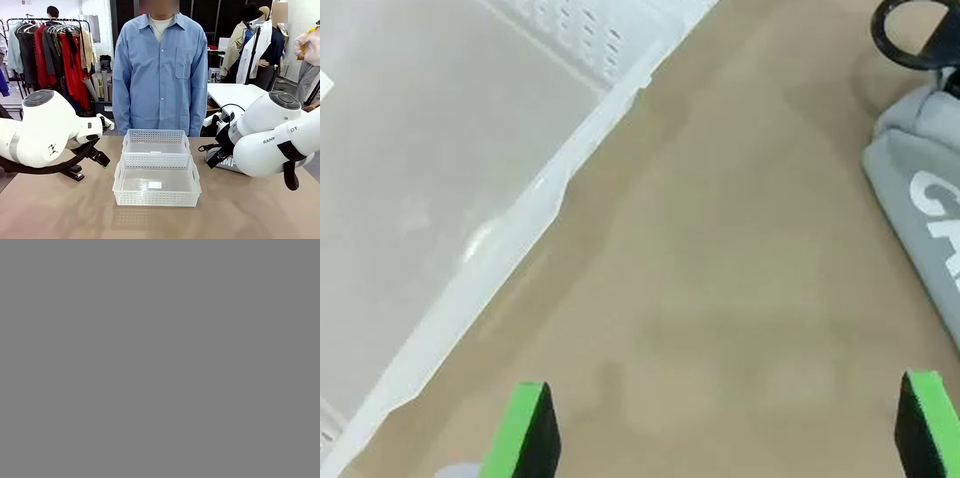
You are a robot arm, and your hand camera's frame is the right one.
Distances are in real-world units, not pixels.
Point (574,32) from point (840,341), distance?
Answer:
17.1 cm
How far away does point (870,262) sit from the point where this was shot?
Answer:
26.7 cm
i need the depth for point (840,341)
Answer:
26.4 cm
